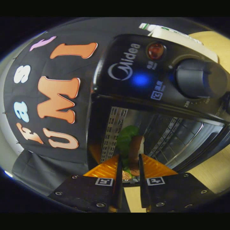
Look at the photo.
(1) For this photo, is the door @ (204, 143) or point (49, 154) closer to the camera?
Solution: the door @ (204, 143)
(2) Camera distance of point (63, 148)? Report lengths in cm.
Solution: 79.7 centimetres
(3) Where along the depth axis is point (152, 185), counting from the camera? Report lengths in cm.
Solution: 5.6 centimetres
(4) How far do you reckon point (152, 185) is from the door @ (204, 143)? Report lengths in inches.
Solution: 4.2 inches
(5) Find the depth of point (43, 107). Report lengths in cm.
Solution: 59.9 centimetres
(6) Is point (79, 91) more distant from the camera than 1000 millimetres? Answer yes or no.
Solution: no
